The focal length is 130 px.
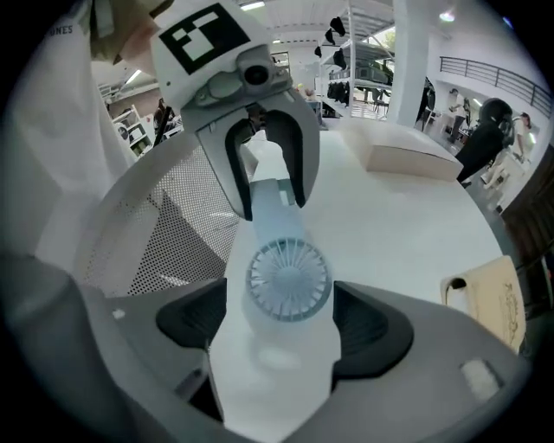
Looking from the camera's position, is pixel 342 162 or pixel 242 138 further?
pixel 342 162

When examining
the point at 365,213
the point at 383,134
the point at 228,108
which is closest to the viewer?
the point at 228,108

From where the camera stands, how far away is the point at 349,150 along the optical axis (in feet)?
0.997

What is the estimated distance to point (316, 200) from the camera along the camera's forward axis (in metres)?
0.212

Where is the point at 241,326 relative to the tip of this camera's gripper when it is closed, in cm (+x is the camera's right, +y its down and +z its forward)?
(-3.4, 6.6, 0.7)

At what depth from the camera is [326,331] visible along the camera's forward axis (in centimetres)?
10.1

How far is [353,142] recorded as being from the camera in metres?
0.284

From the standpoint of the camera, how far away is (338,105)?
1.339 m

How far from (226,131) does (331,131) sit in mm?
434

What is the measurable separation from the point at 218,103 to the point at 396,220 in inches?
10.90

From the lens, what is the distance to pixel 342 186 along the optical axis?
0.224m

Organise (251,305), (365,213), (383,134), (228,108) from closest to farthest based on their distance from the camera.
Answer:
1. (228,108)
2. (251,305)
3. (365,213)
4. (383,134)

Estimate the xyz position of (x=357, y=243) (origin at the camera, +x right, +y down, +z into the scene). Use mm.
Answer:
(103, 35, 155)

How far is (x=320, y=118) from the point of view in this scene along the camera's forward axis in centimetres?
205.3

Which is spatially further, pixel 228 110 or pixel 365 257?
pixel 365 257

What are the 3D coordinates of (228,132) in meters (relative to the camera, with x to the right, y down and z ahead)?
(-0.050, -0.081, 0.108)

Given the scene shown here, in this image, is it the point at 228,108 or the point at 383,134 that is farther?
the point at 383,134

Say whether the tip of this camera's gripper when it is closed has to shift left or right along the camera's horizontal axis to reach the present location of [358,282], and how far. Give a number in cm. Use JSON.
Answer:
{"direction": "right", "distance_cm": 9.7}

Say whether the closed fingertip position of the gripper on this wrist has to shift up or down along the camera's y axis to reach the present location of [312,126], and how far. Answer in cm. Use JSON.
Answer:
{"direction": "up", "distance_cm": 14.4}

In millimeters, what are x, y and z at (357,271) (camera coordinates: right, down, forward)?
(93, 65, 134)

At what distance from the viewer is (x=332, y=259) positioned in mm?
150

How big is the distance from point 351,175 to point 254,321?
0.290 metres

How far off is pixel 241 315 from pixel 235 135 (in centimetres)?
19.1

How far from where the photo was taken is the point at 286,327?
110 mm

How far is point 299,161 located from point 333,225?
0.104 meters

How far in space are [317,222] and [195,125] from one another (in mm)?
191

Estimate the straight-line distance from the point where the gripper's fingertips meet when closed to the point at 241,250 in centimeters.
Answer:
7.3
